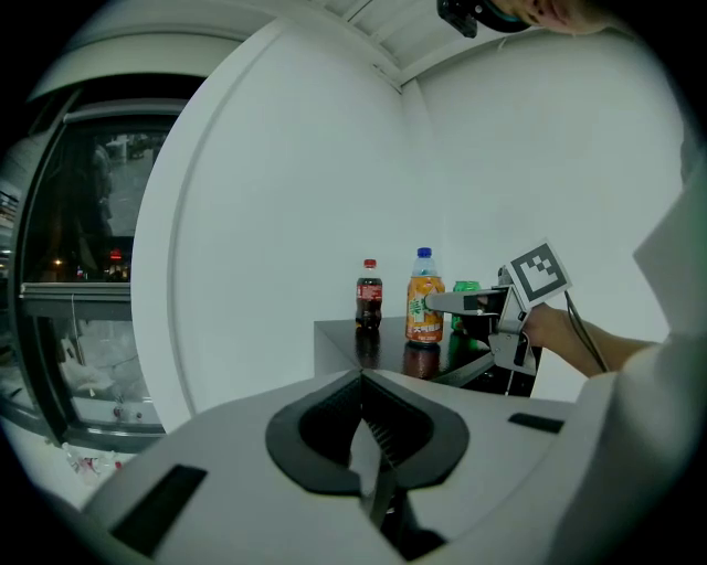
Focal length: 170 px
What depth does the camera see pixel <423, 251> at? approx. 43 centimeters
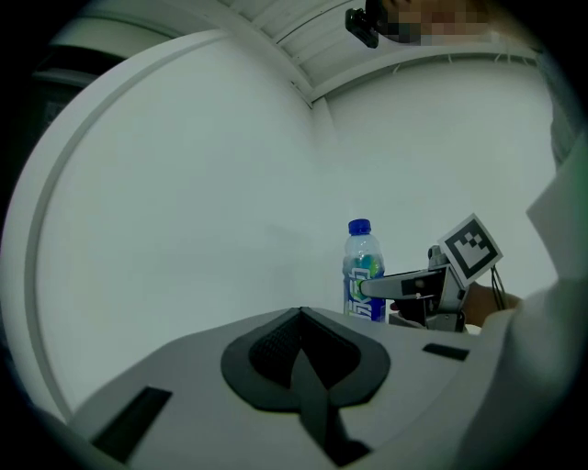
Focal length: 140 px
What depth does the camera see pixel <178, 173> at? approx. 24 centimeters
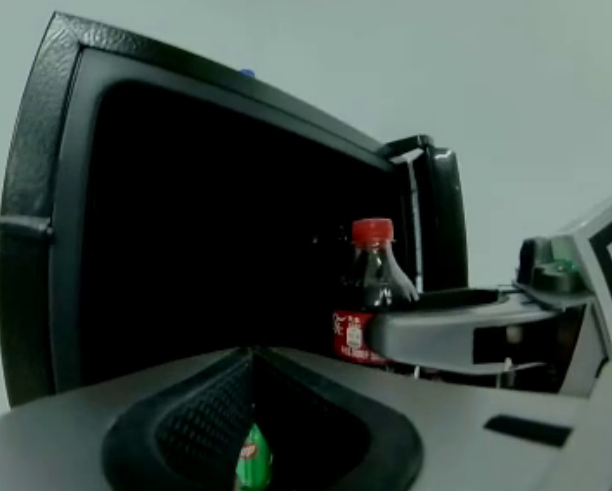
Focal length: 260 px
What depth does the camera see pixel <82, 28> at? approx. 7 centimeters
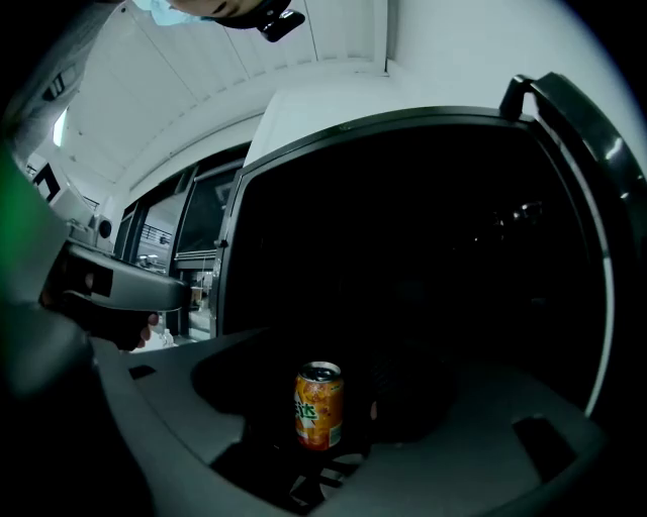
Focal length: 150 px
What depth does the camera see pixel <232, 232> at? approx. 15 centimeters
